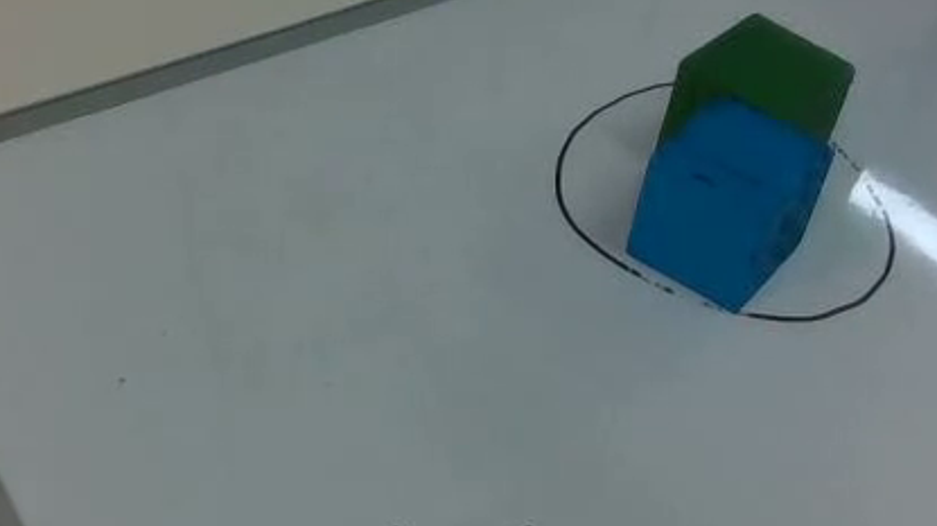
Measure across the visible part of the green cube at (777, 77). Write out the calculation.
Physical size: about 6.6 cm
Edges: (676, 77), (852, 77)
Apparent size = 852 - 676 = 176 px
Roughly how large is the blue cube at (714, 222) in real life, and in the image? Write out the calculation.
Physical size: about 6.7 cm
Edges: (684, 283), (768, 115)
Apparent size = sqrt((768 - 684)^2 + (283 - 115)^2) = 188 px
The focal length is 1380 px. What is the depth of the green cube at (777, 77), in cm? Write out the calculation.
Distance = focal length * physical size / apparent size = 1380 * 6.6 / 176 = 51.8 cm
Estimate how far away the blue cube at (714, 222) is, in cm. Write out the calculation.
Distance = focal length * physical size / apparent size = 1380 * 6.7 / 188 = 49.2 cm
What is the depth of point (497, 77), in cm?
61.1
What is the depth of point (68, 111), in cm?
58.8
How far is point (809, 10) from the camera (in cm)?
65.3
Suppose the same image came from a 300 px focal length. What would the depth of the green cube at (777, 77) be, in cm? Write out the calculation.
Distance = focal length * physical size / apparent size = 300 * 6.6 / 176 = 11.2 cm
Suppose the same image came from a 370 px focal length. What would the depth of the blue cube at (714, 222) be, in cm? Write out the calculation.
Distance = focal length * physical size / apparent size = 370 * 6.7 / 188 = 13.2 cm
